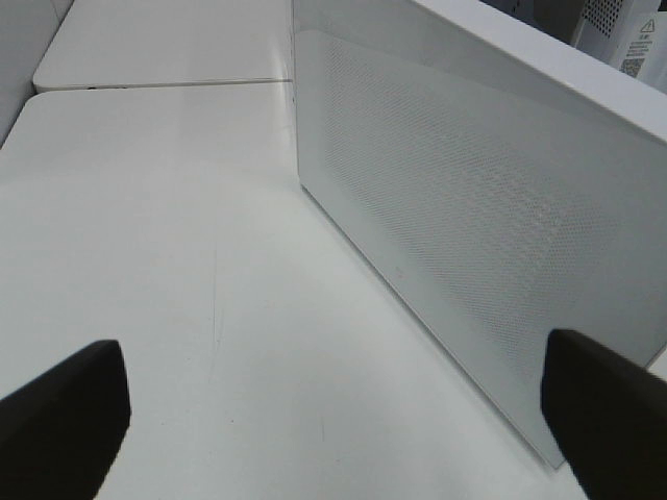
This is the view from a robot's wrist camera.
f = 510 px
Given 20cm, is the point at (43, 480) nearer the camera than that? Return JSON.
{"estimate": true}
Depth of the point at (388, 470) from the viewer? In cm, please. Return JSON.
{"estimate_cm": 33.9}
Has the point at (311, 169) got more than 100cm of space between it and the camera? Return JSON.
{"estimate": false}
Range to the point at (411, 405)? In cm, please. Return JSON.
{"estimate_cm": 36.9}
Find which of the point at (54, 463) and the point at (175, 224) lies farther from the camera. Return JSON.
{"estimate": "point at (175, 224)"}
